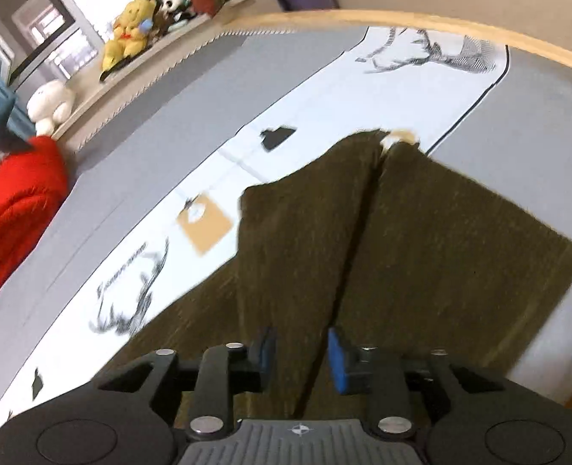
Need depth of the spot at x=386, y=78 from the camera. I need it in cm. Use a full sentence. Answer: The spot at x=386, y=78 is at a depth of 45.6 centimetres.
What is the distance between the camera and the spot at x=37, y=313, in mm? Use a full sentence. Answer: The camera sees the spot at x=37, y=313 at a depth of 528 millimetres.
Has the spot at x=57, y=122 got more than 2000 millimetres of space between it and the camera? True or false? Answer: false
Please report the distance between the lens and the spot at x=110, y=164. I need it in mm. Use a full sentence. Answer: From where the picture was taken, the spot at x=110, y=164 is about 778 millimetres away.
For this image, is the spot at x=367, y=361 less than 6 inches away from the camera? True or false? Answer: true
